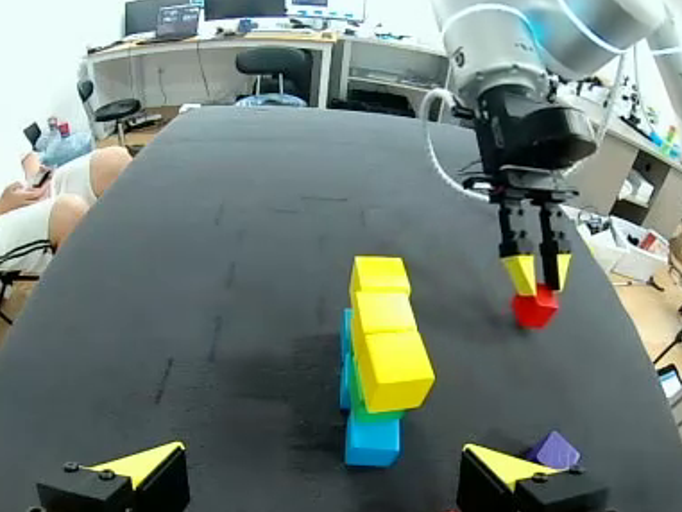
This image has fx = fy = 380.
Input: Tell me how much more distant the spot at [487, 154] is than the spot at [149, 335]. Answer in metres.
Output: 0.048 metres
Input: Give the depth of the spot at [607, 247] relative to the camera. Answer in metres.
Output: 1.657 metres
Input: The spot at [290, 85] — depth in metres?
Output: 2.026 metres
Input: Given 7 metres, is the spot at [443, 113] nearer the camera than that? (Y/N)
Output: Y
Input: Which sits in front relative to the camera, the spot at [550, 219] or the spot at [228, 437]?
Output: the spot at [228, 437]
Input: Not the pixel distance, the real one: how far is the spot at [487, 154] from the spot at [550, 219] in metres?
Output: 0.083 metres
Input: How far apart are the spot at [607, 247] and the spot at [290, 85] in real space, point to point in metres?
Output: 1.961 metres
